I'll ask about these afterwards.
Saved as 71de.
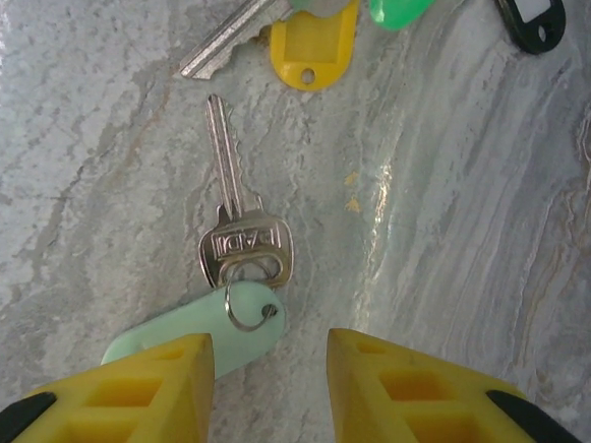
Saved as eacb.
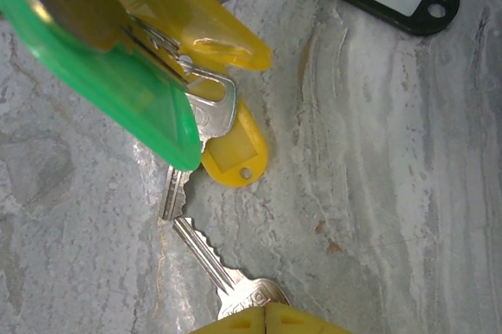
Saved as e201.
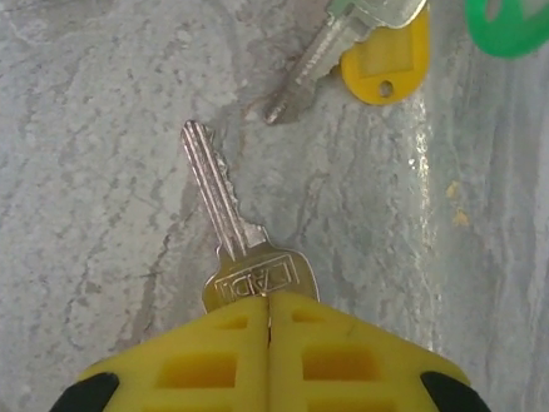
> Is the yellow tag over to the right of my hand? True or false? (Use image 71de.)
true
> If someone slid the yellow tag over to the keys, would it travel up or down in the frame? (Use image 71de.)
down
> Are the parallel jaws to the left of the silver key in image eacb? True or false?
false
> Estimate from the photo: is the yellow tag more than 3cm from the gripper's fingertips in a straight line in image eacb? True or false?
true
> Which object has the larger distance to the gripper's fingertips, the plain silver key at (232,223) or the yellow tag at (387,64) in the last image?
the yellow tag
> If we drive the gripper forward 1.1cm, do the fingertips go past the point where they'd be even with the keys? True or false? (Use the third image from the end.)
false
